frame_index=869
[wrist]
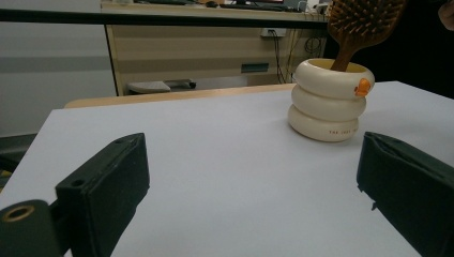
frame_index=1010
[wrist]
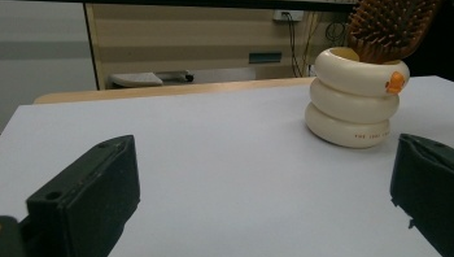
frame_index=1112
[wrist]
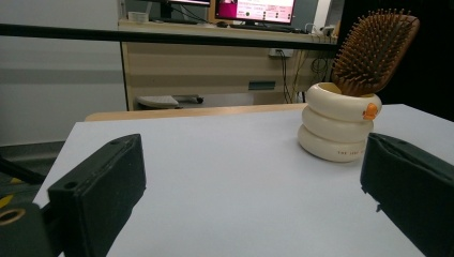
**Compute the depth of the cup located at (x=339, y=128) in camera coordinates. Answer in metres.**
0.318

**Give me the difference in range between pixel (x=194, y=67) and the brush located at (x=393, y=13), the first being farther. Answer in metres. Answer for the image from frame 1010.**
1.230

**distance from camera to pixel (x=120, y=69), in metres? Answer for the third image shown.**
1.298

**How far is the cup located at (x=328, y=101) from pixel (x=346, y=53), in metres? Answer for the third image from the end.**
0.072

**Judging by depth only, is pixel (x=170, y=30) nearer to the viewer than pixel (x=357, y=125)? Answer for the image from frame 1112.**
No.

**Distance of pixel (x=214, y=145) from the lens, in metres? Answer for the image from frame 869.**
0.308

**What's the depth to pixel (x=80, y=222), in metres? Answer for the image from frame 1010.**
0.063

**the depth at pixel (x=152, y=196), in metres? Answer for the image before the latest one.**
0.240

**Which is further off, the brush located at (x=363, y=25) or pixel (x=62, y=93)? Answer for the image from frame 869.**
pixel (x=62, y=93)

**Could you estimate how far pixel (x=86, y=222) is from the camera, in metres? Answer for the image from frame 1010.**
0.066

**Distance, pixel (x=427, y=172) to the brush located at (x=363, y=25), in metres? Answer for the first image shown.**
0.290

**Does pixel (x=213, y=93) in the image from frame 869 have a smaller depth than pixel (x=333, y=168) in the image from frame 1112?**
No.

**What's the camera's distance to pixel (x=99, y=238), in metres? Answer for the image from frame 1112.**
0.064

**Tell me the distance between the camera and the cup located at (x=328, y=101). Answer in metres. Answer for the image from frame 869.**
0.301

